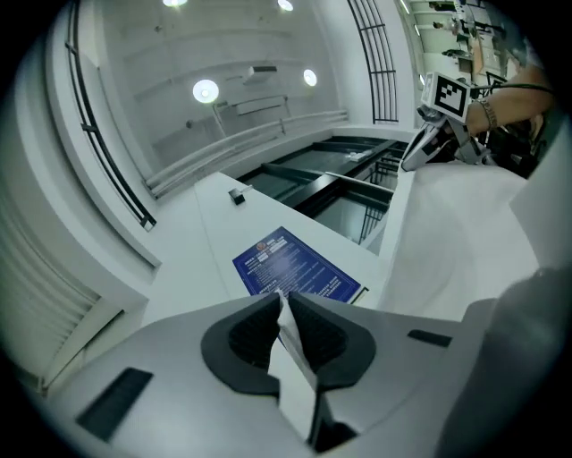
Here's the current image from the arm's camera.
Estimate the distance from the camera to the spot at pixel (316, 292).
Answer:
0.41 metres
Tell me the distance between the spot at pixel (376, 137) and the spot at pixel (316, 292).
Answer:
4.23 metres
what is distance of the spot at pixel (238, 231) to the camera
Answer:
0.77 metres
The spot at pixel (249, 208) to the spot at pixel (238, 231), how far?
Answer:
0.22 metres
